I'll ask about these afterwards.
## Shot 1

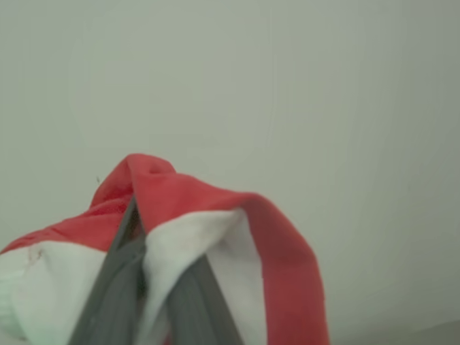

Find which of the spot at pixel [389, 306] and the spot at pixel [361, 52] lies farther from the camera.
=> the spot at pixel [389, 306]
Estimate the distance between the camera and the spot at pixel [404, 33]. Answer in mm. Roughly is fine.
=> roughly 640 millimetres
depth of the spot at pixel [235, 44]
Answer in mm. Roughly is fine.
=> roughly 514 millimetres
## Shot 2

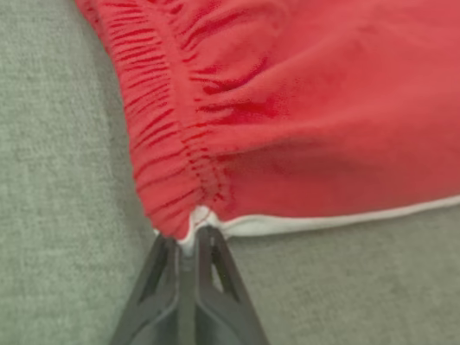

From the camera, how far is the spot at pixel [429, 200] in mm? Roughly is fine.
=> roughly 146 millimetres
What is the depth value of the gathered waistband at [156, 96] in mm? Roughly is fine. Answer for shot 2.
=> roughly 124 millimetres
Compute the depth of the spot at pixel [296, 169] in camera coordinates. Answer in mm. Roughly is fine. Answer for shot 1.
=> roughly 582 millimetres
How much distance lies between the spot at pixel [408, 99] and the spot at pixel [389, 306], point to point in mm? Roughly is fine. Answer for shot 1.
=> roughly 394 millimetres
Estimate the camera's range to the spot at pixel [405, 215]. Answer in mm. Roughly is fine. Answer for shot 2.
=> roughly 140 millimetres
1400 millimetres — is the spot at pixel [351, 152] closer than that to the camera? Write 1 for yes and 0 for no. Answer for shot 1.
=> 1
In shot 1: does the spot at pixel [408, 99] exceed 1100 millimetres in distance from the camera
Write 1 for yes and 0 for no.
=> 0
